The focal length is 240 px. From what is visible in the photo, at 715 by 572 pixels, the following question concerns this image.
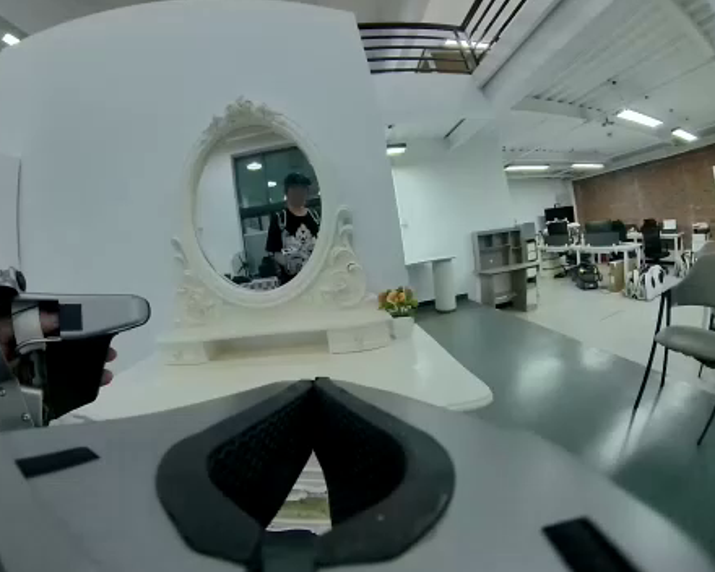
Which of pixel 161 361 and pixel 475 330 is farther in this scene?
pixel 475 330

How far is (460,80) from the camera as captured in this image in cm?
222.1

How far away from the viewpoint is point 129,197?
24.15 inches

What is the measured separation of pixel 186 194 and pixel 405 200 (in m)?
3.243

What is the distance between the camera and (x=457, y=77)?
7.250 feet

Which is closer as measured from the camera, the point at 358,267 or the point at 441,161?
the point at 358,267

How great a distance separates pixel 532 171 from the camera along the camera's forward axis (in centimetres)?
396.0

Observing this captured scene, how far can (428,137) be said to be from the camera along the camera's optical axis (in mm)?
3379

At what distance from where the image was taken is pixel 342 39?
668mm

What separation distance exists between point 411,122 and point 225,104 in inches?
111.78

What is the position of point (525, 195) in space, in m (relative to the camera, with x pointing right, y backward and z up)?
(3.131, -4.003, 1.549)

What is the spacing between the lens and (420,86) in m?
2.246

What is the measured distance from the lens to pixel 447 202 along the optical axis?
356.4cm

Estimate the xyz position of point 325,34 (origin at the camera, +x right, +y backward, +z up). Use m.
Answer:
(-0.080, -0.651, 0.941)

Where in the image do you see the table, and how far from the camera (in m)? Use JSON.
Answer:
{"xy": [332, 368], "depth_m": 0.601}

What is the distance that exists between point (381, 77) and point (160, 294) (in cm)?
295.0

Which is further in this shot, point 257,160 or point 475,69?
point 475,69

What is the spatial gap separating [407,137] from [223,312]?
3.686 metres
